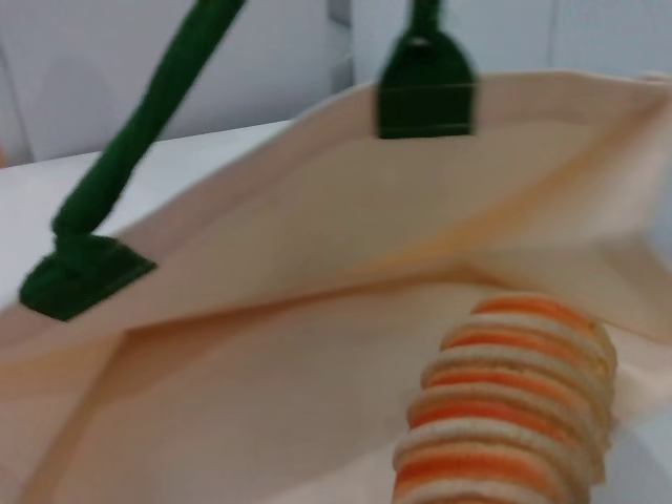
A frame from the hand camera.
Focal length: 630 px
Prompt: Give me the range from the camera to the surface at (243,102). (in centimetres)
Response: around 75.3 cm

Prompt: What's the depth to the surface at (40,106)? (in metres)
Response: around 0.676 m

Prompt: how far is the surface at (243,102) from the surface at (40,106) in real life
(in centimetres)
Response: around 21.6 cm

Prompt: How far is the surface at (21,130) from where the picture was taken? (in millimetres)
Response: around 684 mm

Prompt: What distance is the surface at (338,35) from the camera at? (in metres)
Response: around 0.754 m

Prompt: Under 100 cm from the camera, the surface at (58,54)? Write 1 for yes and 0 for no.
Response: 1

